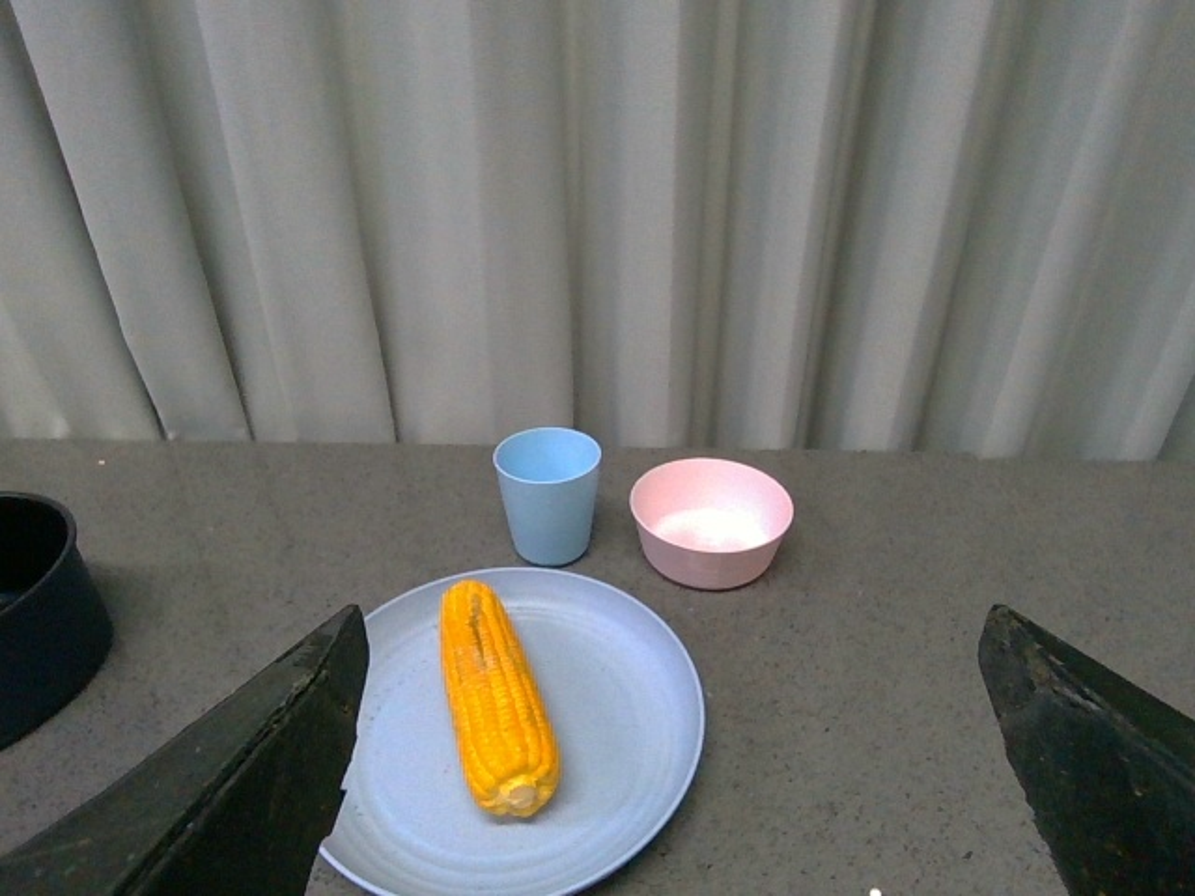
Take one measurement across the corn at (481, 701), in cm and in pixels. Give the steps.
Actual size ≈ 4.6 cm
Opposite edges: (451, 708), (537, 689)
Apparent size = sqrt((537 - 451)^2 + (708 - 689)^2) = 88 px
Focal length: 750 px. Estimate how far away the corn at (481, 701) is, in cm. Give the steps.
Distance from the camera = focal length * actual size / apparent size = 750 * 4.6 / 88 = 39.2 cm
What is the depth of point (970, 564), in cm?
55.9
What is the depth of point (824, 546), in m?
0.581
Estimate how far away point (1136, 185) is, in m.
0.599
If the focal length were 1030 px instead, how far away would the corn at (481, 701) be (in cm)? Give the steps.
Distance from the camera = focal length * actual size / apparent size = 1030 * 4.6 / 88 = 53.8 cm
